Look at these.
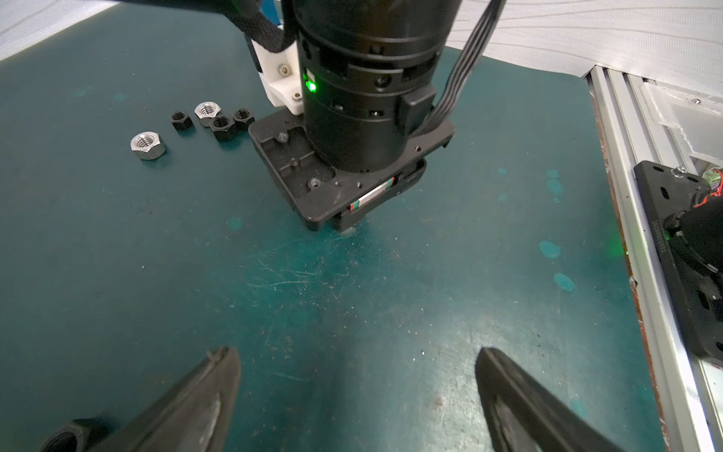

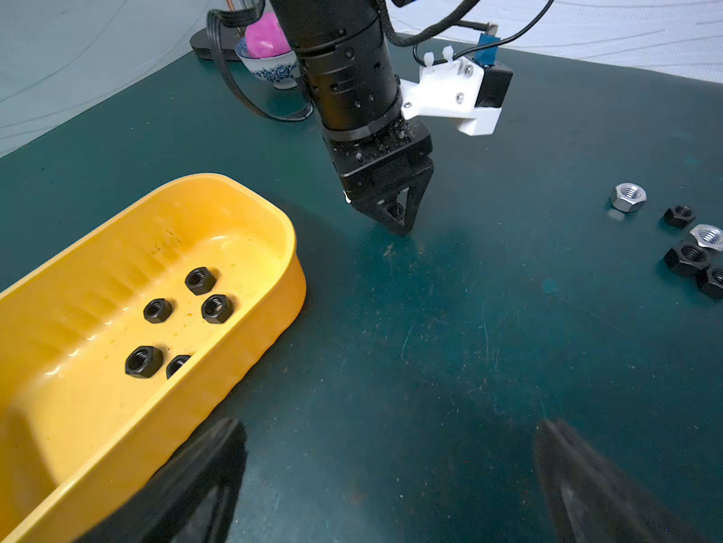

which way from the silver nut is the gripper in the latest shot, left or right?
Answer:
Left
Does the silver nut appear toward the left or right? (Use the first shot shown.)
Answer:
Left
